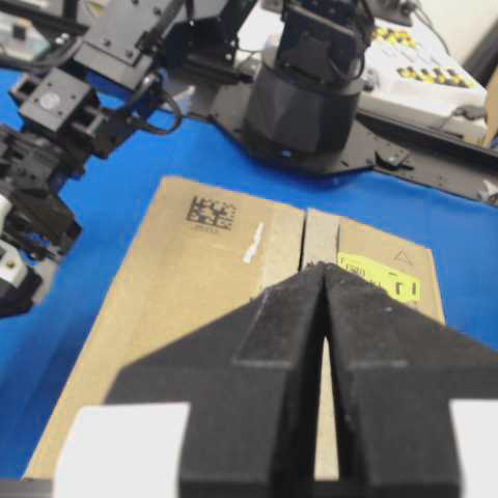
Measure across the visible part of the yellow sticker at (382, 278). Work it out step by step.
Actual size ≈ 6.2 cm
Opposite edges: (338, 260), (421, 295)
Size in the image = √((421 - 338)² + (295 - 260)²) = 90 px
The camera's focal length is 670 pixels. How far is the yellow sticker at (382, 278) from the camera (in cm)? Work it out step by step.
Depth = focal length × actual size / size in the image = 670 × 6.2 / 90 = 46.2 cm
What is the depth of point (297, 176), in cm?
75.2
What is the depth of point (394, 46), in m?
1.36
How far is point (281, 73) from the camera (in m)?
0.74
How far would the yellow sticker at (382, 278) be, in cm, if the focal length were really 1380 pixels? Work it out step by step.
Depth = focal length × actual size / size in the image = 1380 × 6.2 / 90 = 95.1 cm
